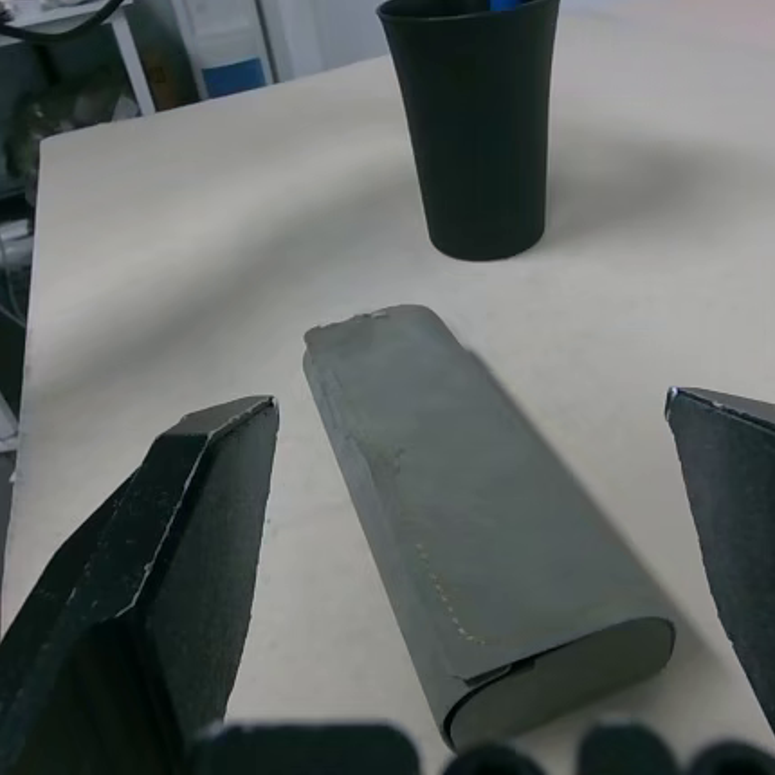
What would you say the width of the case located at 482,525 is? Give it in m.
To fit around the case located at 482,525, the fingers should spread 0.055 meters.
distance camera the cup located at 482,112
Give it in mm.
The distance from the camera to the cup located at 482,112 is 289 millimeters.
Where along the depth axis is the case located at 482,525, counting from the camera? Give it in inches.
Seen from the camera, the case located at 482,525 lies at a depth of 6.7 inches.
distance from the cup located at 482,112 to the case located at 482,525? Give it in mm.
The distance of the cup located at 482,112 from the case located at 482,525 is about 182 millimeters.
